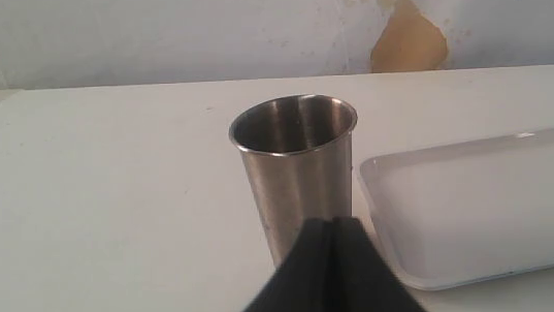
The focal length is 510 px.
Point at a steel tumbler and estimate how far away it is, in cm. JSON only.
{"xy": [295, 165], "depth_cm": 30.4}
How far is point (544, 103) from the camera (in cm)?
58.6
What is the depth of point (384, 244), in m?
0.380
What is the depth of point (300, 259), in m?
0.093
